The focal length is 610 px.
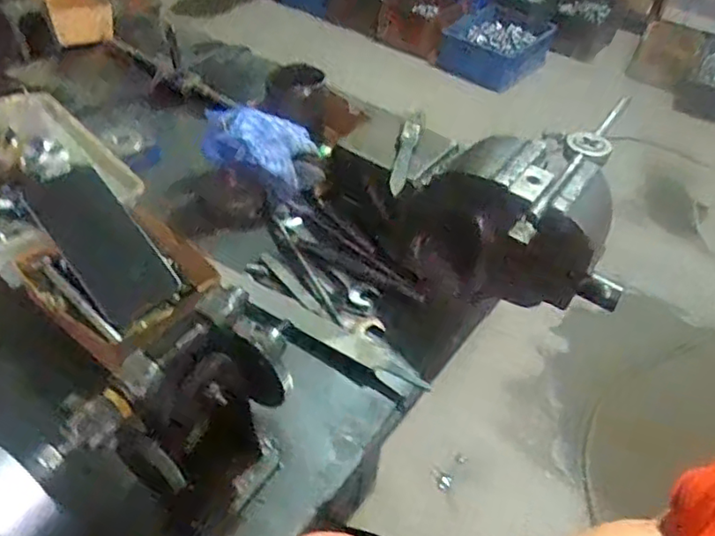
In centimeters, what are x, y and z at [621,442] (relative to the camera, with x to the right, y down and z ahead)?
(54.3, 35.7, 124.9)

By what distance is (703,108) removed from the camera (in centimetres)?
248.6

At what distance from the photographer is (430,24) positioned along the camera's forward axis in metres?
2.548

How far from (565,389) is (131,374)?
1125 mm

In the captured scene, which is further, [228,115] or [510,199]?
[228,115]

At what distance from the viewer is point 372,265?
69.5 cm

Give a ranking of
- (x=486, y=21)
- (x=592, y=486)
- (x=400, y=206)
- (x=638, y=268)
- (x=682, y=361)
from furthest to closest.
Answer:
1. (x=486, y=21)
2. (x=638, y=268)
3. (x=682, y=361)
4. (x=592, y=486)
5. (x=400, y=206)

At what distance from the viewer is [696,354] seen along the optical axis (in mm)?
1326

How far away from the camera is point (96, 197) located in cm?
61.6

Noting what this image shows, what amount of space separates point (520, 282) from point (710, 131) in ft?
6.944

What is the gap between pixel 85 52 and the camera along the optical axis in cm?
98.0

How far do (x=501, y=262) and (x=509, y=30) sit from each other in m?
2.271

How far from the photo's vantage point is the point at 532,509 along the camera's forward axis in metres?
1.162

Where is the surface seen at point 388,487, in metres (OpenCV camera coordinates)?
(0.059, 0.422, 1.173)

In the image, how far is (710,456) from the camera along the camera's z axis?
1214mm

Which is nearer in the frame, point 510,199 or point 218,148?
point 510,199

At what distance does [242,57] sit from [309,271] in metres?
0.531

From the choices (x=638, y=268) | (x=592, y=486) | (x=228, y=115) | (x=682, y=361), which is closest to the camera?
(x=228, y=115)

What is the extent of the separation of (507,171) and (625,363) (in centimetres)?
90.7

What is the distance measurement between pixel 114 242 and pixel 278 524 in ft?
1.054

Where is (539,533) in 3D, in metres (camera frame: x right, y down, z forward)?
(0.341, 0.498, 1.143)

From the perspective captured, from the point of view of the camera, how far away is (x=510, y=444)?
4.037 feet

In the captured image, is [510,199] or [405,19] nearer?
[510,199]
